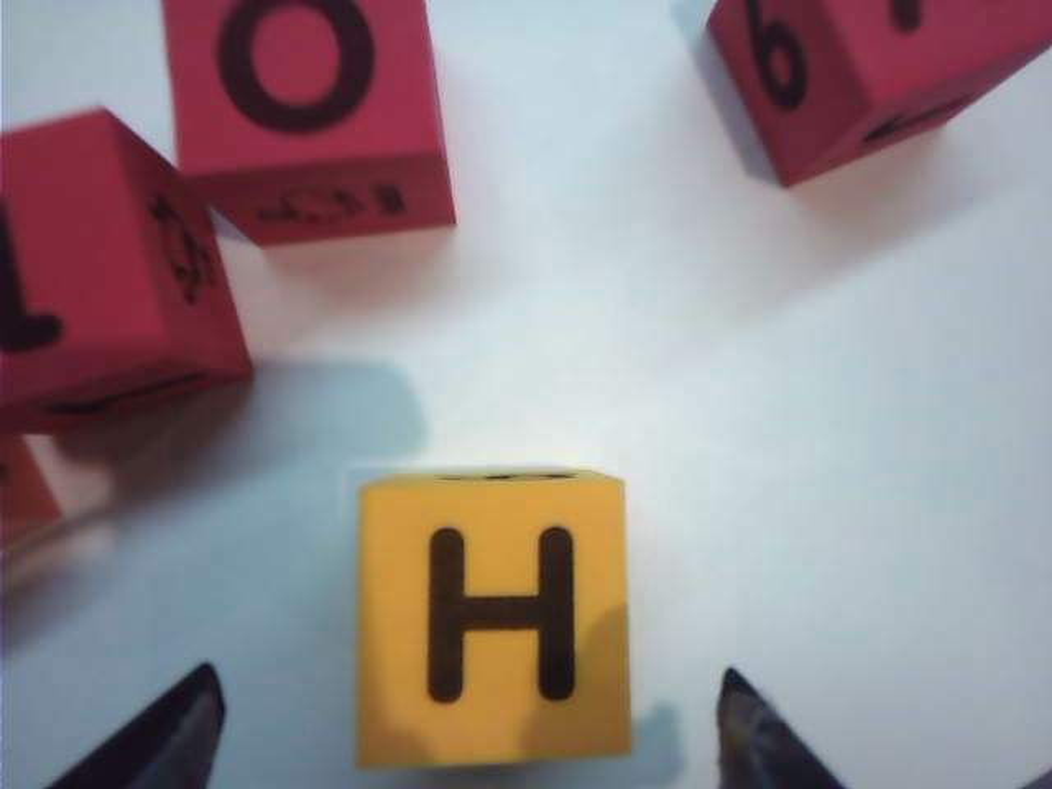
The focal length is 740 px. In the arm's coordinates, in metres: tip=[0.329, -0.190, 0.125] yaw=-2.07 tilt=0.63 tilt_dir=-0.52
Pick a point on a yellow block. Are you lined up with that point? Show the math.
Yellow block: pixel (495, 590)
Going straight down, the gripper lands at: (483, 635)
Gap right in the image: about 0.002 m
Gap up in the image: about 0.008 m
Image right, in the arm's axes = (cos(yaw), sin(yaw)) = (cos(-2.07), sin(-2.07)) = (-0.479, -0.878)
Image up, in the arm's axes = (-sin(yaw), cos(yaw)) = (0.878, -0.479)
Move = gap right * image right + gap up * image up = 0.002 * (-0.479, -0.878) + 0.008 * (0.878, -0.479) = (0.006, -0.006) m
New position = tip + move = (0.329, -0.190) + (0.006, -0.006) = (0.335, -0.196) m
Length of the move = sqrt(0.006^2 + (-0.006)^2) = 0.008 m
Lined up (within 0.02 m)? 0.008 < 0.02, so yes
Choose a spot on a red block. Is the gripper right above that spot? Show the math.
Red block: pixel (308, 122)
Going straight down, the gripper lands at: (483, 635)
Gap right in the image: about -0.036 m
Gap up in the image: about 0.094 m
Image right, in the arm's axes = (cos(yaw), sin(yaw)) = (cos(-2.07), sin(-2.07)) = (-0.479, -0.878)
Image up, in the arm's axes = (-sin(yaw), cos(yaw)) = (0.878, -0.479)
Move = gap right * image right + gap up * image up = -0.036 * (-0.479, -0.878) + 0.094 * (0.878, -0.479) = (0.100, -0.013) m
New position = tip + move = (0.329, -0.190) + (0.100, -0.013) = (0.429, -0.203) m
Length of the move = sqrt(0.100^2 + (-0.013)^2) = 0.101 m
Lined up (within 0.02 m)? 0.101 >= 0.02, so no
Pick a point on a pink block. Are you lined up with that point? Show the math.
Pink block: pixel (842, 78)
Going straight down, the gripper lands at: (483, 635)
Gap right in the image: about 0.070 m
Gap up in the image: about 0.112 m
Image right, in the arm's axes = (cos(yaw), sin(yaw)) = (cos(-2.07), sin(-2.07)) = (-0.479, -0.878)
Image up, in the arm's axes = (-sin(yaw), cos(yaw)) = (0.878, -0.479)
Move = gap right * image right + gap up * image up = 0.070 * (-0.479, -0.878) + 0.112 * (0.878, -0.479) = (0.065, -0.115) m
New position = tip + move = (0.329, -0.190) + (0.065, -0.115) = (0.394, -0.305) m
Length of the move = sqrt(0.065^2 + (-0.115)^2) = 0.132 m
Lined up (within 0.02 m)? 0.132 >= 0.02, so no
